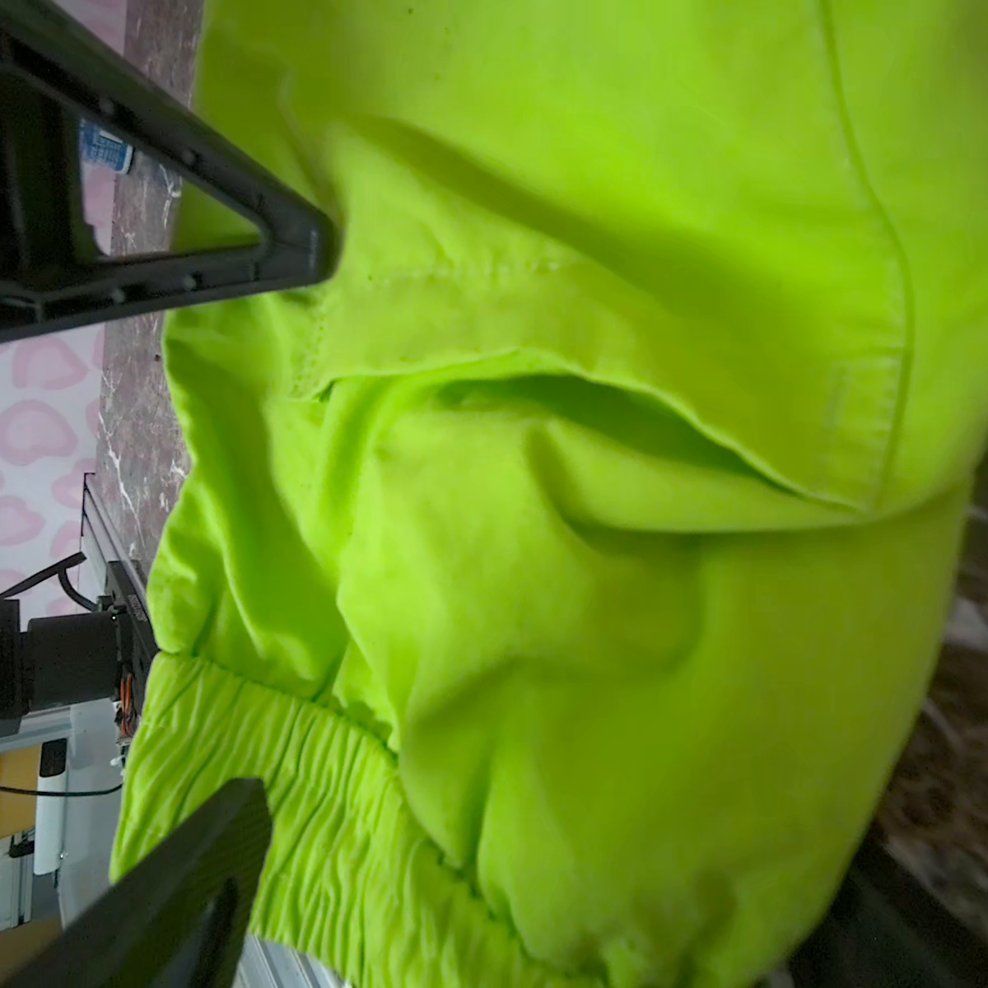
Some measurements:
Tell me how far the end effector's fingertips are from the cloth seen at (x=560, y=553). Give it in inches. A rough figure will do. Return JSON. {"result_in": 2}
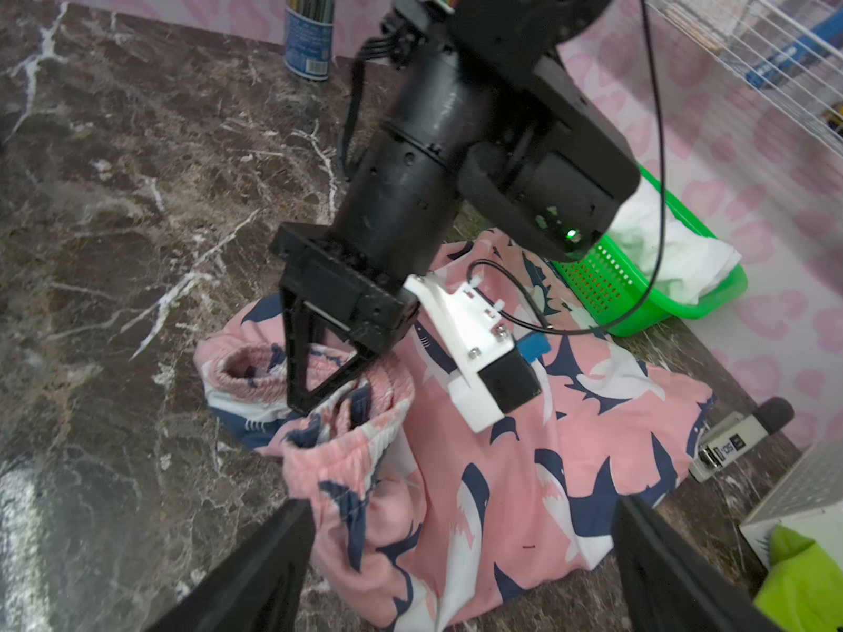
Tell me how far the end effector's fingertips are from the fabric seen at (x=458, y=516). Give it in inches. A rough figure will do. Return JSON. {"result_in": 6}
